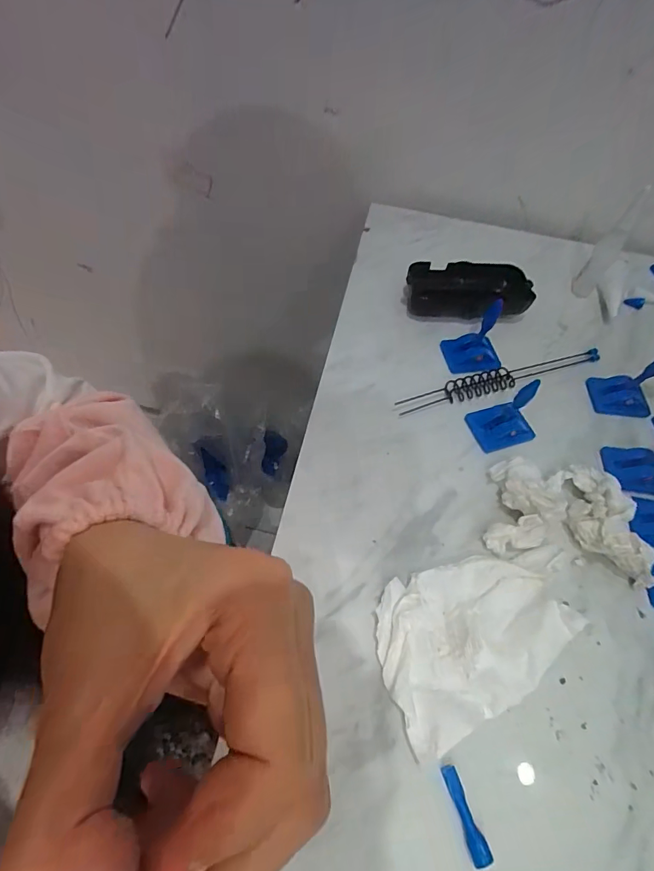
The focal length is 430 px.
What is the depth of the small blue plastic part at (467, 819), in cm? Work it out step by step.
Endpoints: (444, 765), (486, 868)
Physical size ≈ 5.4 cm
Size in pixels = √((486 - 444)² + (868 - 765)²) = 111 px
Depth = focal length · physical size / size in pixels = 430 · 5.4 / 111 = 20.9 cm
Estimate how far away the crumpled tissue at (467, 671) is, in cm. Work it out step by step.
Endpoints: (408, 743), (582, 617)
Physical size ≈ 12.2 cm
Size in pixels = √((582 - 408)² + (743 - 617)²) = 215 px
Depth = focal length · physical size / size in pixels = 430 · 12.2 / 215 = 24.4 cm
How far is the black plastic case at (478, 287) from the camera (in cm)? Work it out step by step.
Endpoints: (405, 291), (534, 291)
Physical size ≈ 11.7 cm
Size in pixels = 534 - 405 = 129 px
Depth = focal length · physical size / size in pixels = 430 · 11.7 / 129 = 39.0 cm
